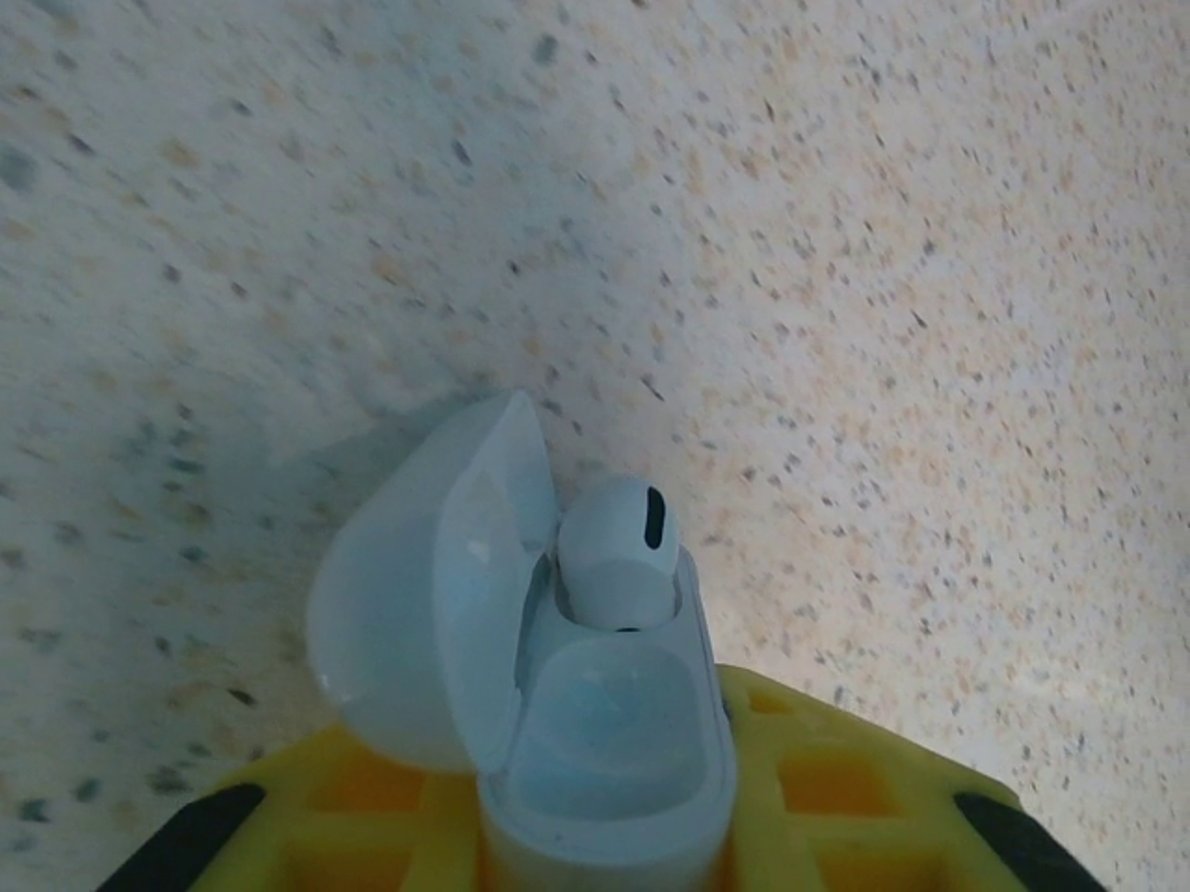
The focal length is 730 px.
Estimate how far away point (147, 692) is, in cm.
8.2
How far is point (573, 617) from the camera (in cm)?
7.9
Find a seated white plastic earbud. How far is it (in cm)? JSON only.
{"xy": [618, 537], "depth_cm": 8.1}
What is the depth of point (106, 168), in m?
0.080
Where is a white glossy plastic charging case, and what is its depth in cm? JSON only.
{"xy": [452, 658], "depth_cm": 5.9}
